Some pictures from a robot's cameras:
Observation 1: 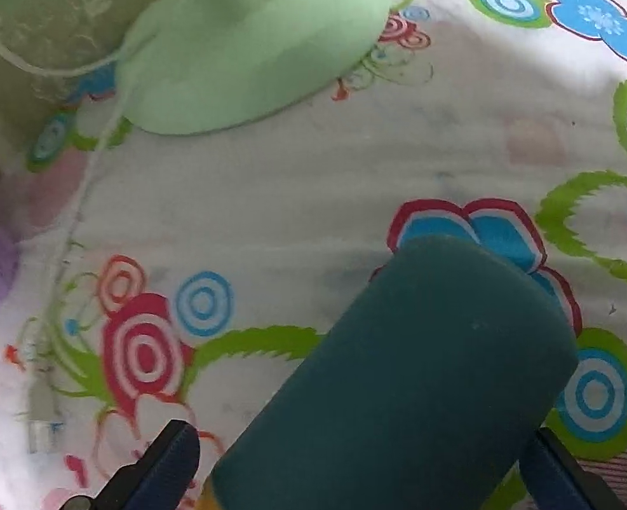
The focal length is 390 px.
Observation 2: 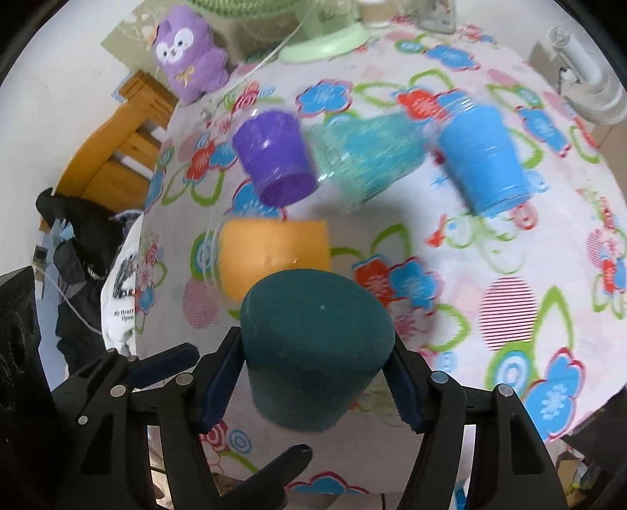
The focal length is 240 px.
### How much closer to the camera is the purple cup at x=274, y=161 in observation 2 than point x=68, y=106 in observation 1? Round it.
0.06 m

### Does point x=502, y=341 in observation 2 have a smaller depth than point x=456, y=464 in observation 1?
no

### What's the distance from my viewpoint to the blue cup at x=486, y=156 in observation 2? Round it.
approx. 0.12 m

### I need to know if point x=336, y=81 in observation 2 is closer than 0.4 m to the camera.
yes

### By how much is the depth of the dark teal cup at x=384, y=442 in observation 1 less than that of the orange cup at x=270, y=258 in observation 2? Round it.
0.07 m

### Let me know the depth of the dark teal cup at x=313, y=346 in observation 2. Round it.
approx. 0.08 m

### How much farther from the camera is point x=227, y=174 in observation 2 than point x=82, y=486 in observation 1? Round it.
0.13 m

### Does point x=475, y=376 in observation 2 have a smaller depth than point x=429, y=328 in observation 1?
no

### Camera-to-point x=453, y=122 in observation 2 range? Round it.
approx. 0.13 m

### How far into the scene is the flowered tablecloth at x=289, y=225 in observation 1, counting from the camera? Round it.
approx. 0.16 m

